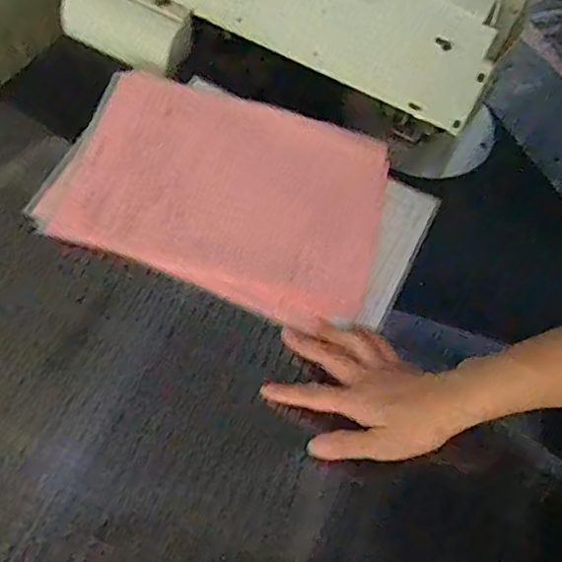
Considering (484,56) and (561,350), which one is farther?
(484,56)

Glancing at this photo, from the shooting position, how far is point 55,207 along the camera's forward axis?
54.1 cm

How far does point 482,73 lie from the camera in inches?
20.59

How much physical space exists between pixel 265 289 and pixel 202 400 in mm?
115

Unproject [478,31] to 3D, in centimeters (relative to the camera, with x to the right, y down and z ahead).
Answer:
(16.9, -21.4, 49.4)

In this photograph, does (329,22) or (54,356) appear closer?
(54,356)

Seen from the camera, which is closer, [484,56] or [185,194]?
[484,56]

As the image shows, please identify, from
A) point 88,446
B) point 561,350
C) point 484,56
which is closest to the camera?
point 561,350

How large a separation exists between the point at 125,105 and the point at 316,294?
281 mm

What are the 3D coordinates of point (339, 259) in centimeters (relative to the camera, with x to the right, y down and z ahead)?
(5.6, -2.0, 55.6)

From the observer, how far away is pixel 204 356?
0.497 meters

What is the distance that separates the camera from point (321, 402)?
1.497 ft

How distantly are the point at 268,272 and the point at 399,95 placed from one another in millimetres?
232

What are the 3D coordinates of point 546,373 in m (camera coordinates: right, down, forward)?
(0.182, 0.063, 0.395)

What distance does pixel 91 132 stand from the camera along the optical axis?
585 millimetres

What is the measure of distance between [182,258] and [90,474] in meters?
0.199

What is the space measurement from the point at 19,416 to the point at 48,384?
1.27 inches

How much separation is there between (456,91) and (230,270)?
0.906 ft

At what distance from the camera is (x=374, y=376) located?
0.453 m

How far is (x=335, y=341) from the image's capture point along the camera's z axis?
49.4cm

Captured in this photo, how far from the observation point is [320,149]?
0.599m

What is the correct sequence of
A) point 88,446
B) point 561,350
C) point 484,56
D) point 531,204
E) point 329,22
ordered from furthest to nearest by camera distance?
1. point 531,204
2. point 329,22
3. point 484,56
4. point 88,446
5. point 561,350

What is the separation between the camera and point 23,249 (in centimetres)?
51.8
